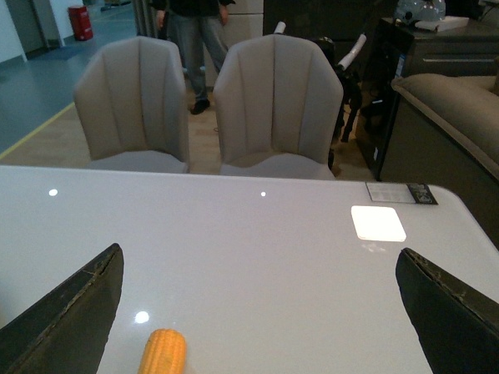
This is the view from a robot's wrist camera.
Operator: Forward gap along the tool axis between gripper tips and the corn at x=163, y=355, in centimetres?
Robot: Approximately 14.9 cm
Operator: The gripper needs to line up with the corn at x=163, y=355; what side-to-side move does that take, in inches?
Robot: 3.4 in to the left
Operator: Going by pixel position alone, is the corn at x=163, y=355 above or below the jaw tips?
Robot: Below
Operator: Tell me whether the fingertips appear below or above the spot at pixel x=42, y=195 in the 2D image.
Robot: Below
